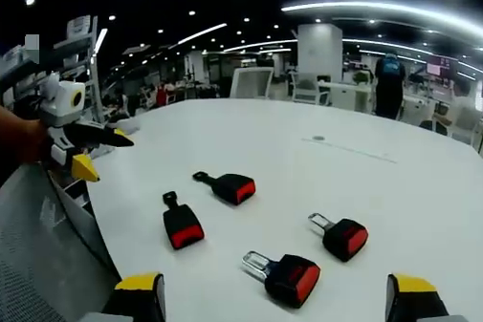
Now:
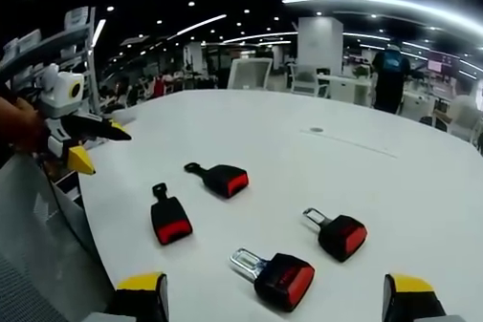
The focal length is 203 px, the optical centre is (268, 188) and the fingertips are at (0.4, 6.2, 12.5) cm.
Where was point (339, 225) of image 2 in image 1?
[341, 228]
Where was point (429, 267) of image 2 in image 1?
[430, 266]
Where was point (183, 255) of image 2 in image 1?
[196, 258]
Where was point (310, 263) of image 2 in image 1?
[316, 263]
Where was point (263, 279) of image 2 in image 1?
[272, 279]
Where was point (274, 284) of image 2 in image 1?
[283, 282]
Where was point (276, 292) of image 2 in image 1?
[286, 289]
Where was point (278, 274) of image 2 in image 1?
[287, 274]
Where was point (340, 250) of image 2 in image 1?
[343, 251]
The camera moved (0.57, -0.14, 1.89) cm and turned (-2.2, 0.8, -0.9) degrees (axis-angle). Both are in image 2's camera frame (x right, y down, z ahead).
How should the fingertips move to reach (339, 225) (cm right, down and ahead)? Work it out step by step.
In image 1: (341, 228)
Lens distortion: small
Corrected for the turn = (341, 228) rotated by (2.2, -0.8, 0.9) degrees = (337, 221)
Shift in y = 221 - 225 = -4 px, too small to triangulate
Depth by eye ≈ 22.9 cm
Right of the camera ≈ 8.4 cm
Down from the camera ≈ 4.5 cm
Offset = (right, down, depth) - fingertips = (8.4, 4.5, 22.9) - (0.4, 6.2, 12.5) = (8.0, -1.7, 10.4) cm
Is that point where the fingertips would close? no
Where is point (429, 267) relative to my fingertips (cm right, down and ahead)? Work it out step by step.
In image 1: (430, 266)
Lens distortion: too large to triangulate
Depth by eye ≈ 19.0 cm
Right of the camera ≈ 21.5 cm
Down from the camera ≈ 10.5 cm
Offset = (right, down, depth) - fingertips = (21.5, 10.5, 19.0) - (0.4, 6.2, 12.5) = (21.1, 4.3, 6.5) cm
Is that point where the fingertips would close? no
